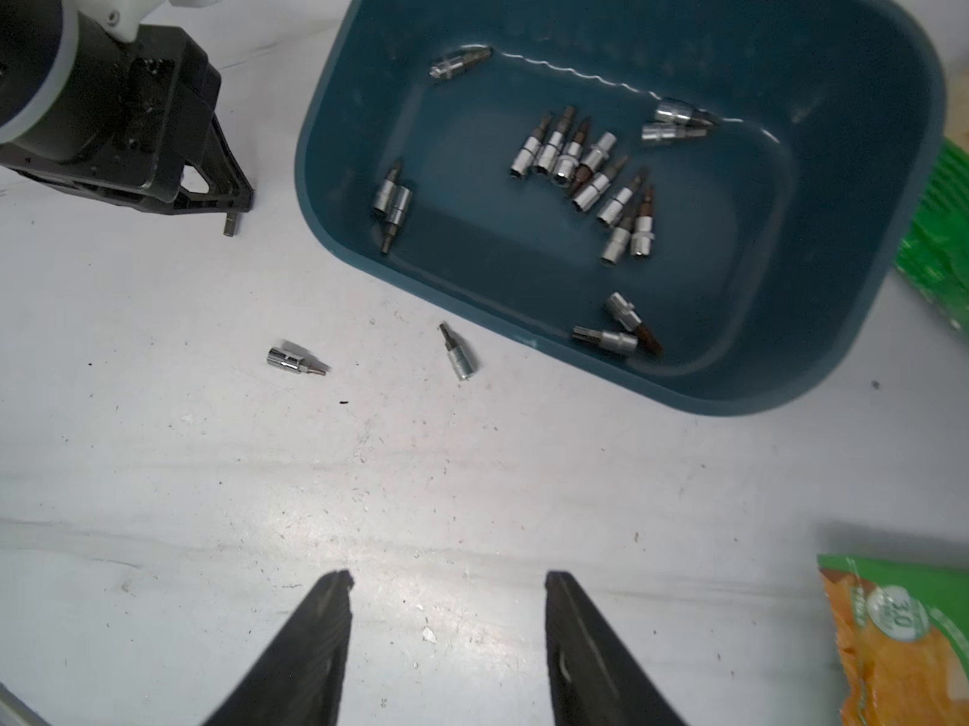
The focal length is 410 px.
How far left/right must the TCP travel to sit in line with the small green snack bag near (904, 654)? Measure in cm. Round it.

Right: 19 cm.

Report the depth value at the small green snack bag. Measure in cm. Round it.

17 cm.

What's the image-vertical offset of the small green snack bag from the gripper's line in the wrist camera? Measure in cm. Round it.

Down: 9 cm.

